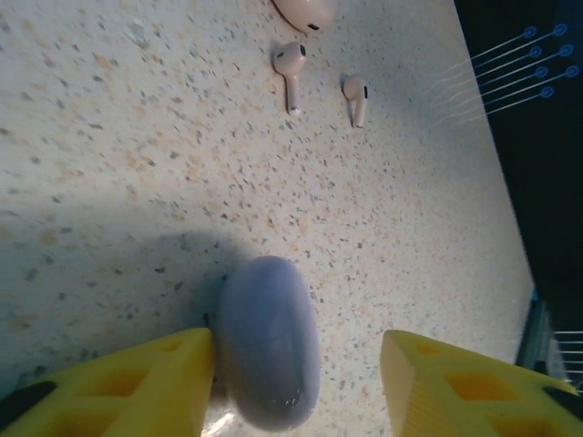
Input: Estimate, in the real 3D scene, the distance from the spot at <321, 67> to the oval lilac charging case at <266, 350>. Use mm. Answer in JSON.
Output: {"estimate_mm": 167}
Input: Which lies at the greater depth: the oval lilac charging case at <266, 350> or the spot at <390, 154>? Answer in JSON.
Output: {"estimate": "spot at <390, 154>"}
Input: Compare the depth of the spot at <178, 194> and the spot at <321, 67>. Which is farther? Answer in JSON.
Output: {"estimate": "spot at <321, 67>"}
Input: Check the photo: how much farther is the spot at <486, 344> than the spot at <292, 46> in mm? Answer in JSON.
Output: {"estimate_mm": 164}
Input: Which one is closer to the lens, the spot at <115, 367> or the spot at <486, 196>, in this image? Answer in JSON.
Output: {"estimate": "spot at <115, 367>"}
